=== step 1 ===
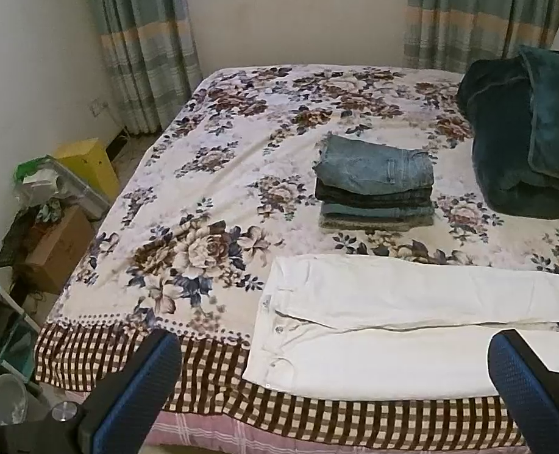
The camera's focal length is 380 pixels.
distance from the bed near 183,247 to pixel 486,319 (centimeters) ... 76.6
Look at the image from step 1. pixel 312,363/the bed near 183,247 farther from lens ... bed near 183,247
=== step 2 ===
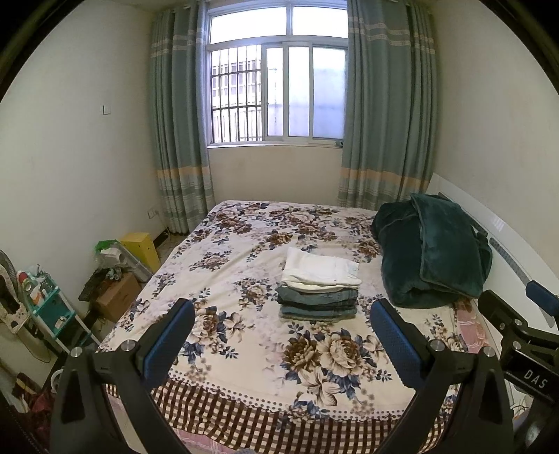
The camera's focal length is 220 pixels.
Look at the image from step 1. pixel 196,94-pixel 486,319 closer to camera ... pixel 486,319
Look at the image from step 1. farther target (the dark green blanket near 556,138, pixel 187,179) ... pixel 187,179
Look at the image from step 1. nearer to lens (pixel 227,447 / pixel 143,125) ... pixel 227,447
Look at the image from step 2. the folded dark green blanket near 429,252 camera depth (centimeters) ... 73.6
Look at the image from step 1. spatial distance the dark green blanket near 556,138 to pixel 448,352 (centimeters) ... 67.4
